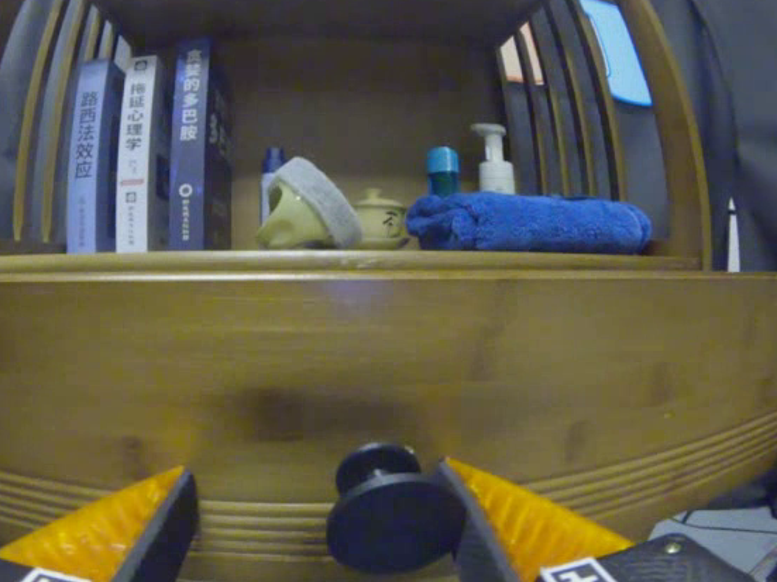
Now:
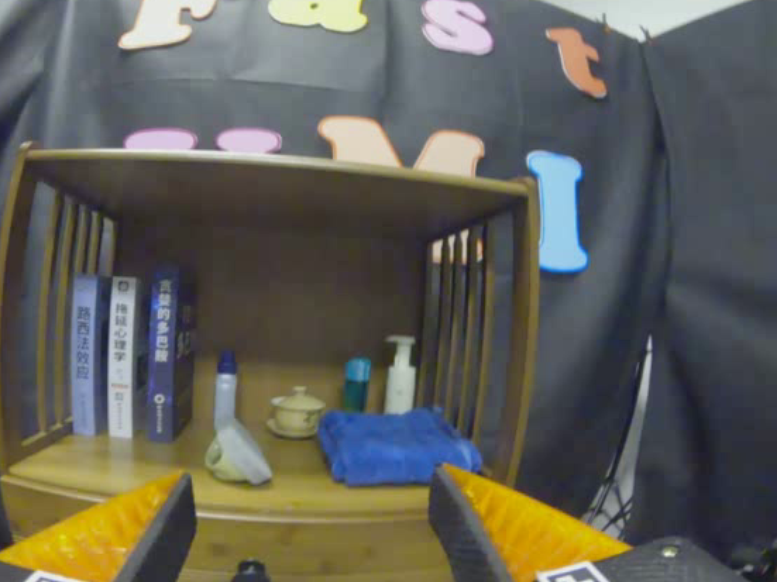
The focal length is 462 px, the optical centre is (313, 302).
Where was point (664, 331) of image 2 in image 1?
[743, 192]
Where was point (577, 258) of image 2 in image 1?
[647, 96]
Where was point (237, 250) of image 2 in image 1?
[277, 60]
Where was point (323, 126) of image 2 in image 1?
out of view
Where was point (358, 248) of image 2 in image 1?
[418, 56]
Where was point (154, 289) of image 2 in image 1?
[180, 62]
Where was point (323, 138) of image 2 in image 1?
out of view
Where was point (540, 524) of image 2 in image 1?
on the gripper
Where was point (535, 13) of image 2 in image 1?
out of view
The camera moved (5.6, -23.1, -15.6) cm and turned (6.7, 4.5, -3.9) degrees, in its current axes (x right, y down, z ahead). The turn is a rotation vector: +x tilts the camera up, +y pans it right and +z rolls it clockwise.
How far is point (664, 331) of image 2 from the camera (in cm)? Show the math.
Match in image 1: (743, 192)
Lens distortion: too large to triangulate
Depth ≈ 95.3 cm
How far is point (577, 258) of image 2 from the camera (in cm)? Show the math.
Match in image 1: (647, 96)
Lens distortion: too large to triangulate
Depth ≈ 92.4 cm
